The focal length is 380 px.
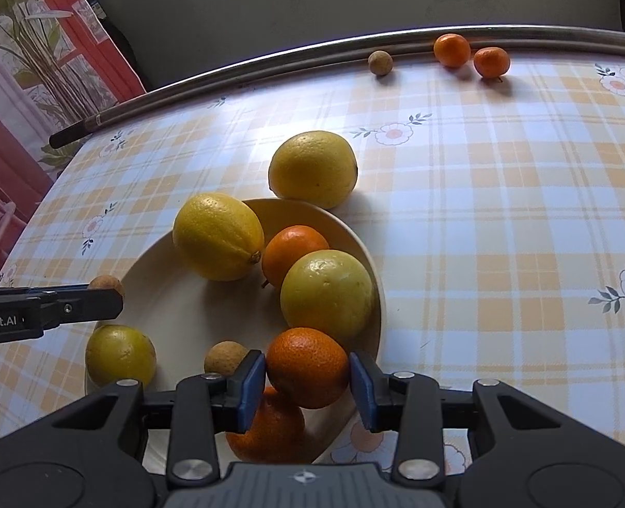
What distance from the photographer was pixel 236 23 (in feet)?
4.357

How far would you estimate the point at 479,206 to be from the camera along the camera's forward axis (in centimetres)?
23.4

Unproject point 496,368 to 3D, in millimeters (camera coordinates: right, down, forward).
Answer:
(92, 57, 172)

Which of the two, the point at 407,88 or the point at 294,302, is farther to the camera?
the point at 407,88

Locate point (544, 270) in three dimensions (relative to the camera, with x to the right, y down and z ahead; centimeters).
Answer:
(13.2, 0.8, 19.2)

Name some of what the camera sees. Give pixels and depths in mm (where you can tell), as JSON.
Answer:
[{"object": "pale green-yellow citrus", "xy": [326, 289], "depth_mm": 180}, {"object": "yellow-green fruit", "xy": [120, 355], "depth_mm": 199}, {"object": "orange mandarin", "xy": [295, 252]}, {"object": "metal pole", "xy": [255, 64], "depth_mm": 436}, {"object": "counter", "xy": [540, 190], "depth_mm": 224}, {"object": "small brown fruit", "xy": [225, 357]}]

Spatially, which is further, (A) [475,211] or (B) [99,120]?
(B) [99,120]

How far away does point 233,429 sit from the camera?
0.092 meters

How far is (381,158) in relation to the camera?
28.9cm

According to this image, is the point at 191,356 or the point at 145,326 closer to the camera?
the point at 191,356

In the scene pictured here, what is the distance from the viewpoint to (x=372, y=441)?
0.163 m

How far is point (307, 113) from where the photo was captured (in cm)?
36.3

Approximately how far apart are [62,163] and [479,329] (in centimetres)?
98.2

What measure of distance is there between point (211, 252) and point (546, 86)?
1.054 feet

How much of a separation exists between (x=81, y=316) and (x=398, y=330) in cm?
17.2

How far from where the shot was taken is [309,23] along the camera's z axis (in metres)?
1.287

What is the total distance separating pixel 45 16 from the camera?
2.130 feet

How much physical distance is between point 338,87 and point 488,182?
0.680 ft
